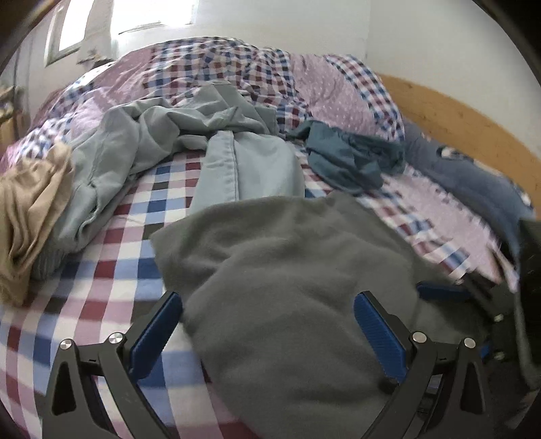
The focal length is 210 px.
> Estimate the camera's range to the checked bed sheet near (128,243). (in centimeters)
18.0
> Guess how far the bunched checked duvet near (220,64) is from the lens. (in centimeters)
52.8
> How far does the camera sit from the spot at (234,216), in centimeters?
14.5
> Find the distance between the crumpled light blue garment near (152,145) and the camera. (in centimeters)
28.2
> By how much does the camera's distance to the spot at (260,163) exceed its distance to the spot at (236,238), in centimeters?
18.1
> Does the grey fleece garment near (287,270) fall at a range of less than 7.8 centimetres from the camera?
no
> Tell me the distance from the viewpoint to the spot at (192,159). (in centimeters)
32.4
